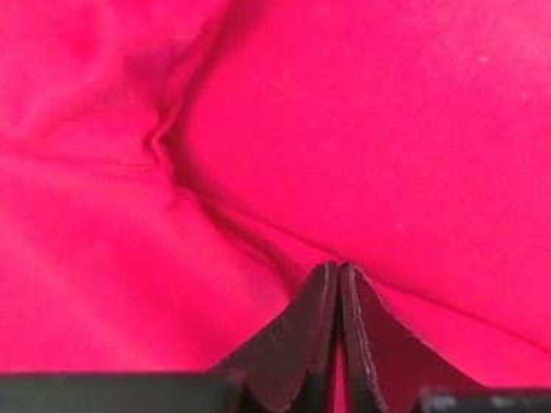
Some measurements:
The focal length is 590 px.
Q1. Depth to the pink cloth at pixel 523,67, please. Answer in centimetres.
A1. 13.7cm.

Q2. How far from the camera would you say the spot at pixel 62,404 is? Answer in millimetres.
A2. 35mm.

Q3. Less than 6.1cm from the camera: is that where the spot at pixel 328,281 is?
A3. No.

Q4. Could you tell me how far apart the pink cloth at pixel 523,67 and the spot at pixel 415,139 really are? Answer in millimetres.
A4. 32mm.

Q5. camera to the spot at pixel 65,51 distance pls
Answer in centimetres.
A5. 13.5cm.

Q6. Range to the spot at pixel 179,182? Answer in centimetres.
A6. 15.1cm.

